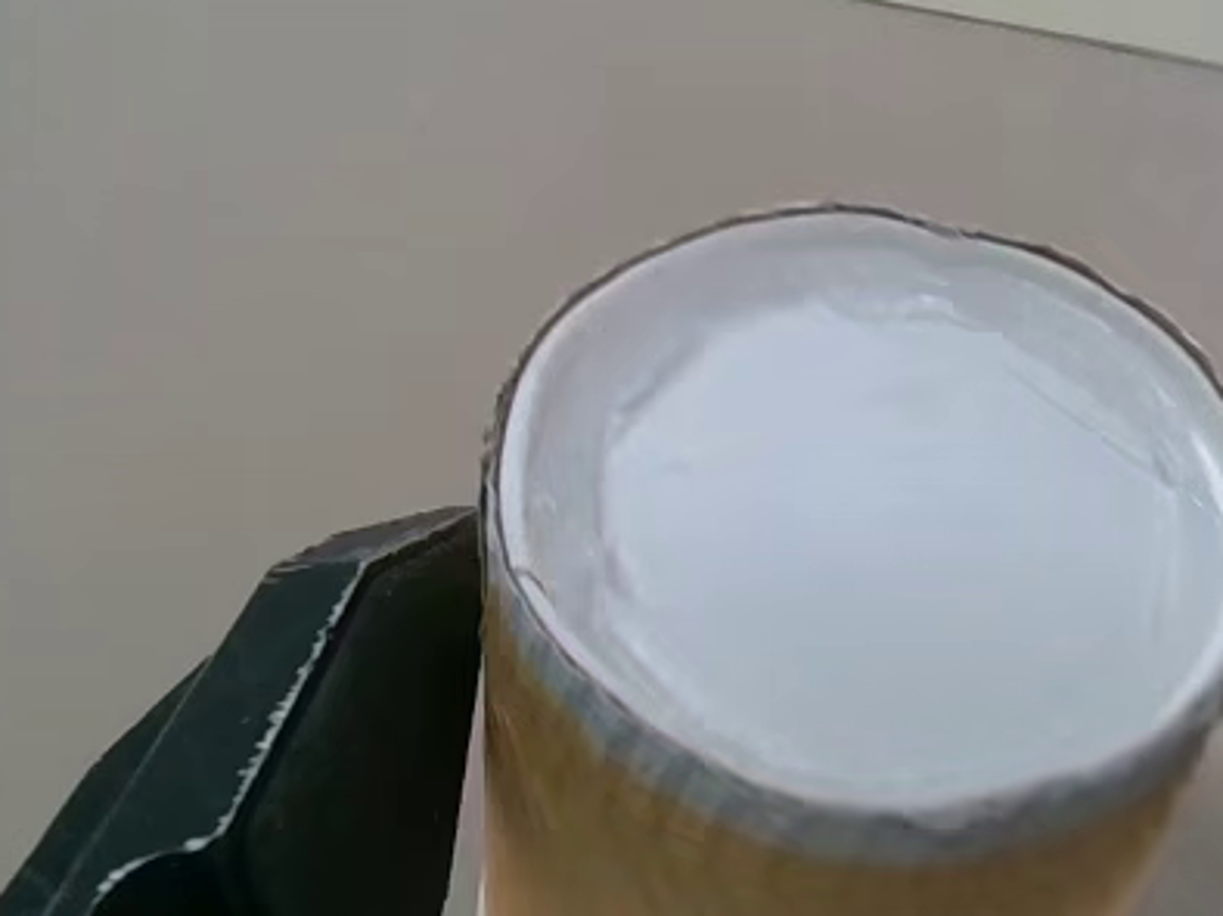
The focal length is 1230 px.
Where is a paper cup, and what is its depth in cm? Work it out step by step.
Location: (889, 535)
Opposite edges: (485, 525), (1198, 741)
Span in pixels = √((1198 - 485)² + (741 - 525)²) = 745 px
Physical span ≈ 4.7 cm
Distance from the camera = focal length · physical span / span in pixels = 1230 · 4.7 / 745 = 7.8 cm
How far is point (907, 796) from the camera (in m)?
0.069
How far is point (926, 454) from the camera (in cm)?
8.7
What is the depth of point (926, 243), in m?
0.099
